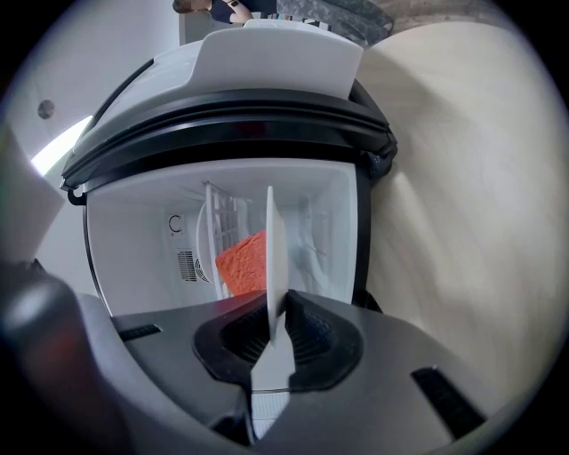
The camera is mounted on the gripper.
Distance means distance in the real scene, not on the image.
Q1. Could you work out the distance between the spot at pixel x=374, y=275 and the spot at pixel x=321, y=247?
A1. 9.7 centimeters.

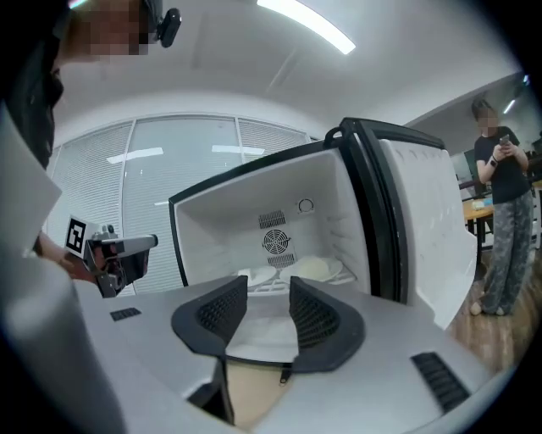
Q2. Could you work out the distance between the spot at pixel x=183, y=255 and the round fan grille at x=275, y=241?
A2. 27.4 centimeters.

